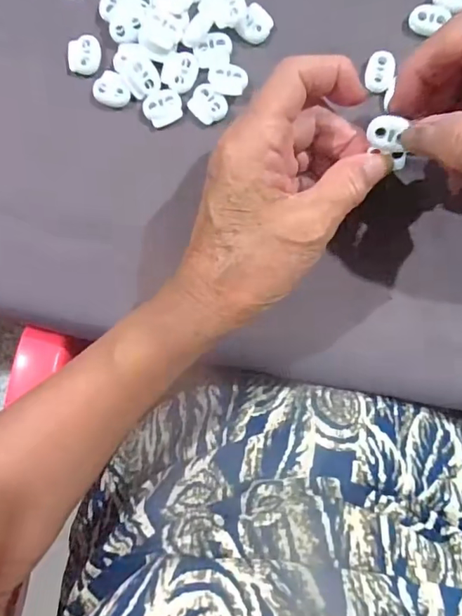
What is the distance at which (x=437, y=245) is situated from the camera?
0.263m

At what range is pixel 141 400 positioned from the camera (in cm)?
23.2

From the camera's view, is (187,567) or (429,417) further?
(429,417)

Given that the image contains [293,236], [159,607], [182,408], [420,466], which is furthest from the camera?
[182,408]

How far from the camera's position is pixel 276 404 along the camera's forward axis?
28.0 cm

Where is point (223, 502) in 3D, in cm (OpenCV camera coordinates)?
(-0.4, 10.0, 24.7)

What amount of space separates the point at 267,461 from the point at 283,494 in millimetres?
20

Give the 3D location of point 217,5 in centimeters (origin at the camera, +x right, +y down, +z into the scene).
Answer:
(-0.8, -17.2, 27.4)

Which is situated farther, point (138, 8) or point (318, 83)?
point (138, 8)

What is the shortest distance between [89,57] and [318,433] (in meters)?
0.253

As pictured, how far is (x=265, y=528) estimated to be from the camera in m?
0.219

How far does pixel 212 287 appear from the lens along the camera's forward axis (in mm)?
213

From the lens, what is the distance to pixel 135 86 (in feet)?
0.909

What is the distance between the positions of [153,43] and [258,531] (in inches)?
10.36

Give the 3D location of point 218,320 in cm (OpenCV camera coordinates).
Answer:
(-0.6, 0.6, 21.7)

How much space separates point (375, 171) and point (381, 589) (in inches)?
7.10

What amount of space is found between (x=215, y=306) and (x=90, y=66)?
0.577 ft

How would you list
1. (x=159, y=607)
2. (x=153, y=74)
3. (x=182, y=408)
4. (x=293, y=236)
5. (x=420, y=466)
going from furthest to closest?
(x=182, y=408)
(x=153, y=74)
(x=420, y=466)
(x=293, y=236)
(x=159, y=607)

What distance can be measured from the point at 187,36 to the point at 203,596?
280 mm

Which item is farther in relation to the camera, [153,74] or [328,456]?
[153,74]

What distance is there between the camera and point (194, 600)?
0.585 feet

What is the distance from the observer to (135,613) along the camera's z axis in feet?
0.584

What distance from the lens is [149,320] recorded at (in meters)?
0.227
